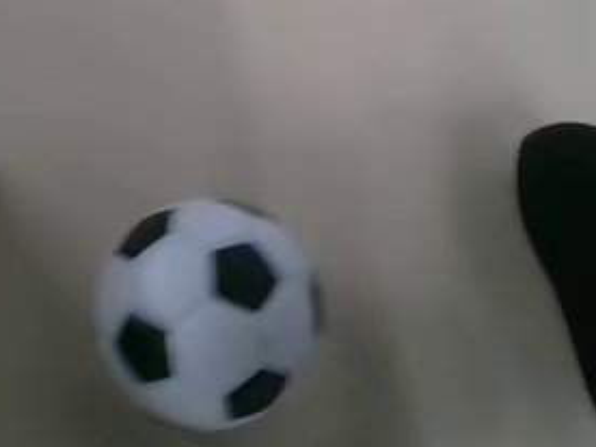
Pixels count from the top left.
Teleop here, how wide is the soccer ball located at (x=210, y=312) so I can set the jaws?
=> 2.1 cm or so.
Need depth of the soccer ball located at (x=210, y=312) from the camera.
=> It's 7.9 cm away.
